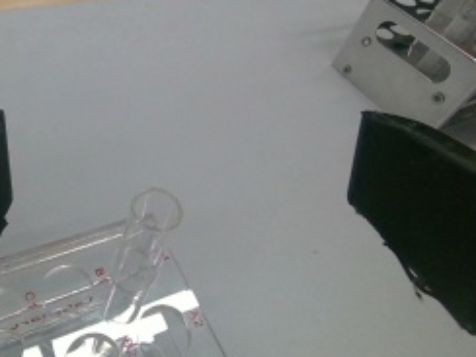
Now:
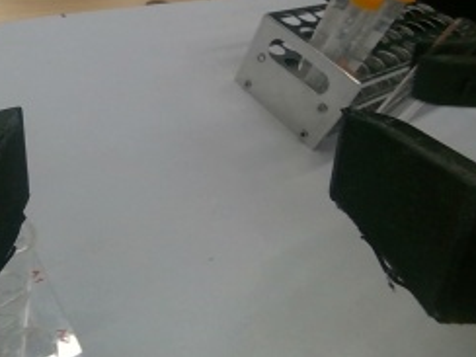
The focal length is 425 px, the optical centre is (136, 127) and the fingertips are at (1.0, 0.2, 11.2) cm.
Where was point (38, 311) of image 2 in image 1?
[165, 288]
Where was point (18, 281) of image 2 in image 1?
[144, 257]
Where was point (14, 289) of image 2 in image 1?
[142, 264]
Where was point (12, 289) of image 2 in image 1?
[138, 264]
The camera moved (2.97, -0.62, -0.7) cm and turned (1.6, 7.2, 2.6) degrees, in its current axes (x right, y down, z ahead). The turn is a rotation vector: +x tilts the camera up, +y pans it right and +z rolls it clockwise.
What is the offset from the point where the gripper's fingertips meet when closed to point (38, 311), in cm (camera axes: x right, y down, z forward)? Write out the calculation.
Match in image 1: (165, 288)
Lens distortion: small
Without the rotation = (165, 288) rotated by (-1.6, -7.2, -2.6) degrees = (119, 301)
Shift in x = 119 - 38 = 81 px
Pixels from centre = 119 - 136 = -17 px
Depth = (focal length · move right - pixels from centre · move ahead) / shift = (425 · 2.97 - (-17) · (-0.7)) / 81 = (1262.25 - 11.9) / 81 = 1250.35 / 81 = 15.4 cm
Right of the camera = (x - centre x) · depth / focal length = (38 - 136) · 15.4 / 425 = -3.6 cm
Down from the camera = (y - centre y) · depth / focal length = (311 - 127) · 15.4 / 425 = 6.7 cm
From the fingertips = (right, down, depth) - fingertips = (-3.6, 6.7, 15.4) - (1.0, 0.2, 11.2) = (-4.6, 6.5, 4.2) cm
Between the fingers? no
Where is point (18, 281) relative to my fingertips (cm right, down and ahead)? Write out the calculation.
Match in image 1: (144, 257)
Lens distortion: small
Without the rotation = (144, 257) rotated by (-1.6, -7.2, -2.6) degrees = (97, 271)
Shift in x = 97 - 18 = 79 px
Pixels from centre = 97 - 136 = -39 px
Depth = (focal length · move right - pixels from centre · move ahead) / shift = (425 · 2.97 - (-39) · (-0.7)) / 79 = (1262.25 - 27.3) / 79 = 1234.95 / 79 = 15.6 cm
Right of the camera = (x - centre x) · depth / focal length = (18 - 136) · 15.6 / 425 = -4.3 cm
Down from the camera = (y - centre y) · depth / focal length = (281 - 127) · 15.6 / 425 = 5.7 cm
From the fingertips = (right, down, depth) - fingertips = (-4.3, 5.7, 15.6) - (1.0, 0.2, 11.2) = (-5.3, 5.5, 4.4) cm
Between the fingers? no
